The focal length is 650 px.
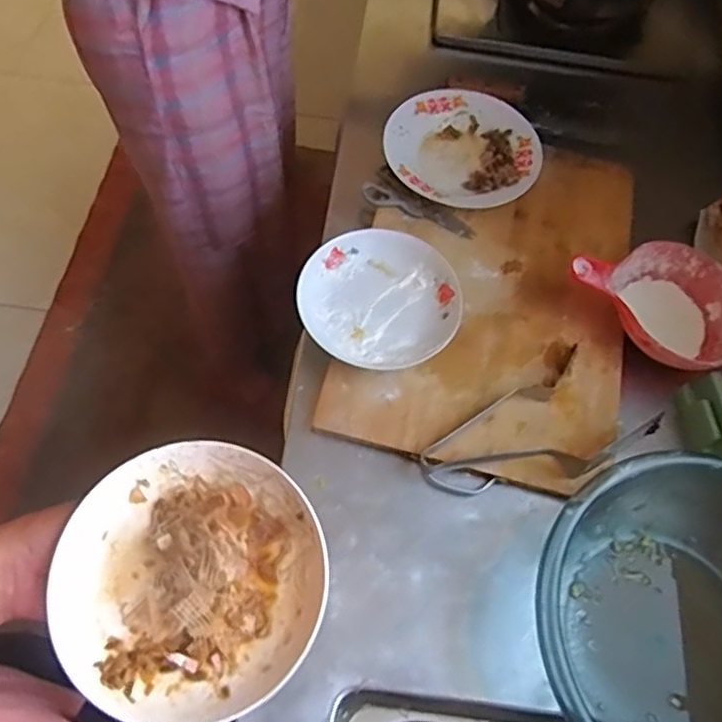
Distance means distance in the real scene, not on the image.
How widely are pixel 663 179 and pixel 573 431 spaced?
45.3 centimetres

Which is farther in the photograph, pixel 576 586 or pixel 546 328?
pixel 546 328

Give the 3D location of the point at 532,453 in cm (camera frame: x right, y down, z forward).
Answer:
(18.2, 9.8, 69.3)

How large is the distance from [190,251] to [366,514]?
66.1cm

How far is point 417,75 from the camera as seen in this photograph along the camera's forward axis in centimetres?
101.6

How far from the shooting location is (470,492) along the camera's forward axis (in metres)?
0.707

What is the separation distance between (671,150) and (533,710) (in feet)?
2.600

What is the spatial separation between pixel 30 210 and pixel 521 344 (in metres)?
2.080

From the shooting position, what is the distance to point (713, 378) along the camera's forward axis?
74.9 cm

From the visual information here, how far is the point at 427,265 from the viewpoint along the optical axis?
2.604ft

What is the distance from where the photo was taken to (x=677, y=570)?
0.687 m

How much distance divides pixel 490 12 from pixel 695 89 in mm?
372

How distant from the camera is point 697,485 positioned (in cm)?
65.8

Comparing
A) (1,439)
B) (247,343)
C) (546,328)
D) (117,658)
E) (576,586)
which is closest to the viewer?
(117,658)

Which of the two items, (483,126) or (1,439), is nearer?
(483,126)

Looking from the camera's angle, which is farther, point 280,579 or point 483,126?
point 483,126

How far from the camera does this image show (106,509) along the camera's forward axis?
1.447 ft

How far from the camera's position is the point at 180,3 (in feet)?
2.667

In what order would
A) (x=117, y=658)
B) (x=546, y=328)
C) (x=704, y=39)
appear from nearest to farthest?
(x=117, y=658), (x=546, y=328), (x=704, y=39)

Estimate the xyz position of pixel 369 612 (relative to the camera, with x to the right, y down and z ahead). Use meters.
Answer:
(0.008, 0.250, 0.650)

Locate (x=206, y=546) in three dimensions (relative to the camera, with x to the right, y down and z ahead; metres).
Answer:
(-0.101, 0.121, 0.426)

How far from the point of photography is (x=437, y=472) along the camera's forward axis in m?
0.711

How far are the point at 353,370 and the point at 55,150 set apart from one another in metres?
2.032
